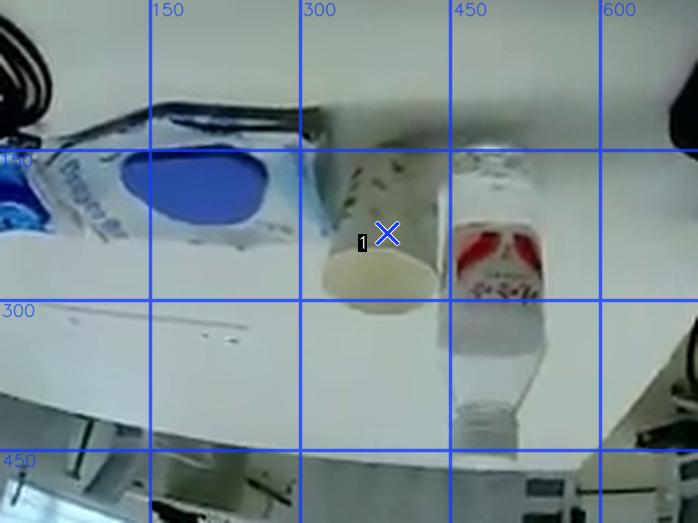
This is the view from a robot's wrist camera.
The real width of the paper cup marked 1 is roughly 5.3 cm.
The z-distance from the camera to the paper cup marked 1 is 28.8 cm.
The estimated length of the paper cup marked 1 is 9.7 cm.
